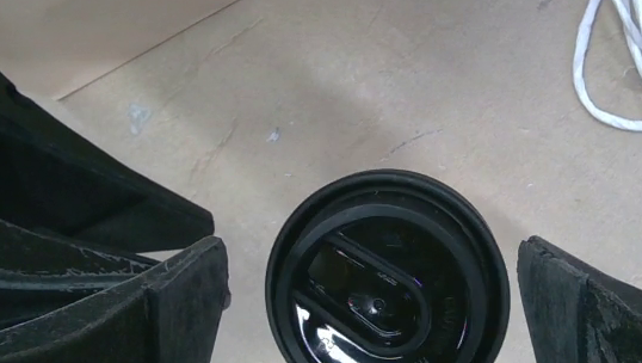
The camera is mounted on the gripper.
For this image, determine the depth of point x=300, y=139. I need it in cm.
The camera is 28.9 cm from point x=300, y=139.
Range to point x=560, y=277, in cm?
The camera is 10.9 cm from point x=560, y=277.
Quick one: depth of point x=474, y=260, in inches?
I'd estimate 6.4 in.
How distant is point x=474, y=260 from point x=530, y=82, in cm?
That's roughly 13.0 cm.
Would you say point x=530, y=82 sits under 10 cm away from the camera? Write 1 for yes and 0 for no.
0
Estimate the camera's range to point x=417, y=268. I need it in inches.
About 6.5 in from the camera.
